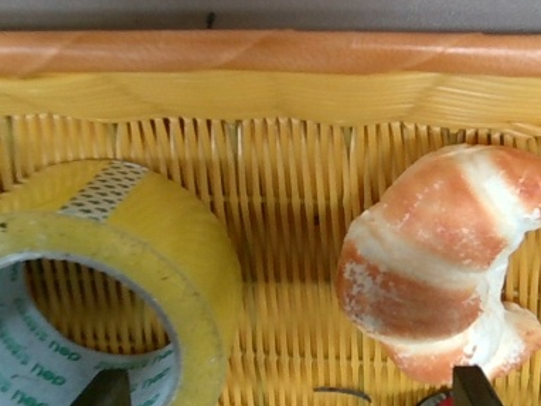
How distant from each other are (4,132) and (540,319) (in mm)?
229

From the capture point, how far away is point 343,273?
7.71 inches

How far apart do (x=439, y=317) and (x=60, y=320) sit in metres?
0.170

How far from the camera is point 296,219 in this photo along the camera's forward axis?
0.739 ft

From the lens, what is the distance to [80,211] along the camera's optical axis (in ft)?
0.602

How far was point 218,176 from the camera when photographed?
0.725ft

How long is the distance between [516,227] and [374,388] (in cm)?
11.9

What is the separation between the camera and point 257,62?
140 millimetres

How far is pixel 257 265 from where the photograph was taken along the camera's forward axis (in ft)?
0.775

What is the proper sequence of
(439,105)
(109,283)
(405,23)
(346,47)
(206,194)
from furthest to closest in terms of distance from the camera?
(109,283) > (206,194) > (405,23) > (439,105) > (346,47)

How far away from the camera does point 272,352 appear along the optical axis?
0.253 m

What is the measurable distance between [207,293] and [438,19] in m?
0.130

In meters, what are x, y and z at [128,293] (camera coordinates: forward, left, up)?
(0.251, 0.062, -0.040)

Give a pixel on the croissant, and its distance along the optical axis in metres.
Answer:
[446, 261], 0.175 metres

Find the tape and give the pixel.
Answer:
(64, 309)

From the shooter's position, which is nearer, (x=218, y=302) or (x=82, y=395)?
(x=82, y=395)

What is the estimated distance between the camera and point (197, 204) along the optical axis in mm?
220

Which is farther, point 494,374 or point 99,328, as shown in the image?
point 99,328

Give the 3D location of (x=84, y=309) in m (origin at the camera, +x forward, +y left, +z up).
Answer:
(0.256, 0.082, -0.047)
